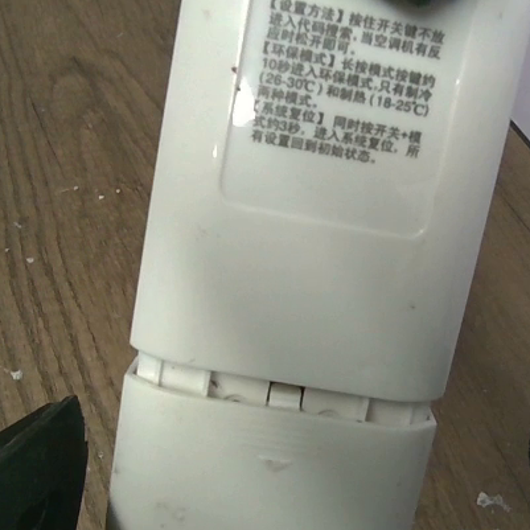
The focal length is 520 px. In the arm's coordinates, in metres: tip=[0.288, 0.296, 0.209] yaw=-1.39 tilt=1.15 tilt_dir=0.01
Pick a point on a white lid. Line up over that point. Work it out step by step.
White lid: at (221, 483)
Where the gripper would land: (328, 434)
Offset right in the image: about -0.019 m
Offset up in the image: about -0.011 m
Image right, in the arm's axes = (cos(yaw), sin(yaw)) = (cos(-1.39), sin(-1.39)) = (0.180, -0.984)
Image up, in the arm's axes = (-sin(yaw), cos(yaw)) = (0.984, 0.180)
Move = offset right * image right + offset up * image up = -0.019 * (0.180, -0.984) + (-0.011) * (0.984, 0.180) = (-0.014, 0.017) m
Target = tip + move = (0.288, 0.296) + (-0.014, 0.017) = (0.274, 0.313) m
Distance to move = sqrt((-0.014)^2 + 0.017^2) = 0.022 m
Lined up before moving (within 0.02 m)? 0.022 >= 0.02, so no
